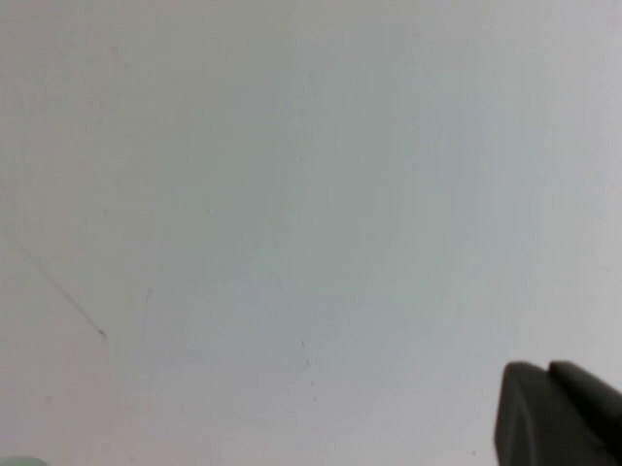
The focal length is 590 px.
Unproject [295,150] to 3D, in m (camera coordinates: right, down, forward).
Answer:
(-0.013, -0.091, 0.562)

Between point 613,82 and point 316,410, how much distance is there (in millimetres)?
423

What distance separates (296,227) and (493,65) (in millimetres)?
235

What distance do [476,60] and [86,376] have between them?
489 mm

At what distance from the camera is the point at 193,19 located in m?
0.54

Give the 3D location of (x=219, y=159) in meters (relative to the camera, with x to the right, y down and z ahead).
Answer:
(-0.086, -0.082, 0.564)

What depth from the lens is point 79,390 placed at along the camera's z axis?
60.3 centimetres

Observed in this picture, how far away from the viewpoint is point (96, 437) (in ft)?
2.00

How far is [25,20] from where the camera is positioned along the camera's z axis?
0.54 m

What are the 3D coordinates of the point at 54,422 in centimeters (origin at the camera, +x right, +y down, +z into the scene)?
(-25.8, 18.0, 60.4)

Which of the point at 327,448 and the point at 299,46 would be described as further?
the point at 327,448

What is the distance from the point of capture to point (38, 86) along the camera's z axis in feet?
1.80

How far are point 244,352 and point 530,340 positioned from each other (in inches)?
11.21

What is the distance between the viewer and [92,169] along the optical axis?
22.22 inches

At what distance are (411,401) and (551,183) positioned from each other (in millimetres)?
254

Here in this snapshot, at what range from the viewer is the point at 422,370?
1.956 ft

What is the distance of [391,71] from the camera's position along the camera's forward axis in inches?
21.43

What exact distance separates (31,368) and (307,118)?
1.218ft

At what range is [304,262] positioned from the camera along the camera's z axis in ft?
1.91

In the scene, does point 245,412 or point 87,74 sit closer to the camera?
point 87,74
